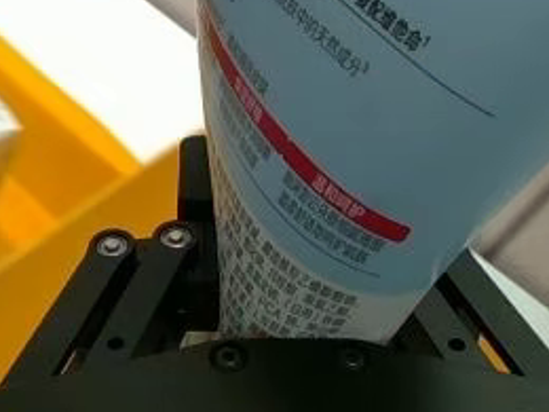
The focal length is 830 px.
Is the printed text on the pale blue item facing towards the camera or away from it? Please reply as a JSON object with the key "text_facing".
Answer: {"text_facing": "towards the camera"}
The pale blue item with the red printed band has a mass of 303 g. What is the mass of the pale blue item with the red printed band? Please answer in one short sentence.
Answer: The pale blue item has a mass of 303 g.
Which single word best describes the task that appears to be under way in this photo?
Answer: Grasping
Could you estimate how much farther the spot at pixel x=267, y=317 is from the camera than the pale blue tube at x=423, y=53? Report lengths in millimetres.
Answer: 48
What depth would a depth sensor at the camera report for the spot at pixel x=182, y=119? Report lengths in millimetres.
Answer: 499
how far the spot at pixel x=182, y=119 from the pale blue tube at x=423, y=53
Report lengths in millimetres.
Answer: 422
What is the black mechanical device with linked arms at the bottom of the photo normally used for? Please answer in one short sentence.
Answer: It is normally used for gripping and holding objects.
